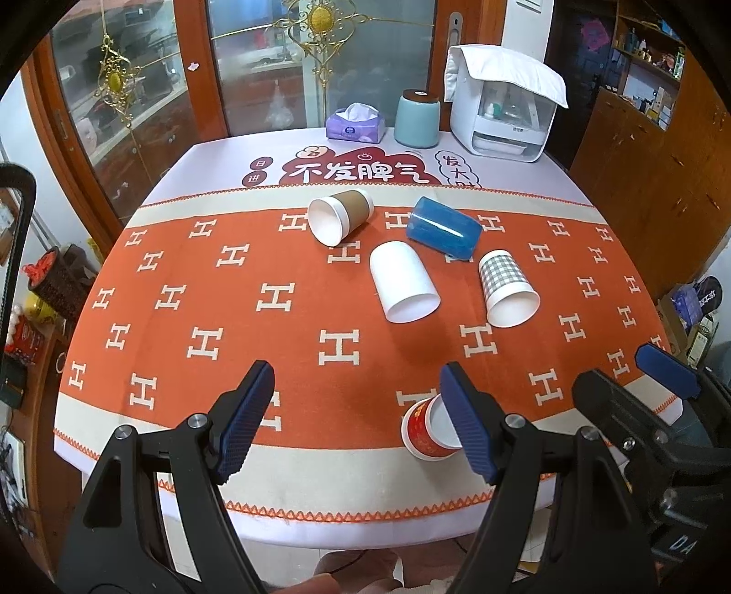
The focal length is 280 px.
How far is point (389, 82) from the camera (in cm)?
65.5
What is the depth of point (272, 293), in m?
0.37
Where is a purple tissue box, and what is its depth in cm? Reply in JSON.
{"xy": [354, 128], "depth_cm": 61.5}
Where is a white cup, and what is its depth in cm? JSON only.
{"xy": [402, 283], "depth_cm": 31.5}
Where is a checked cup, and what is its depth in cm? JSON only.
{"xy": [507, 288], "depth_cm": 30.5}
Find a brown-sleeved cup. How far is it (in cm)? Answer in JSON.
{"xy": [338, 215], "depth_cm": 37.3}
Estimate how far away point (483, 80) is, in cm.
44.6
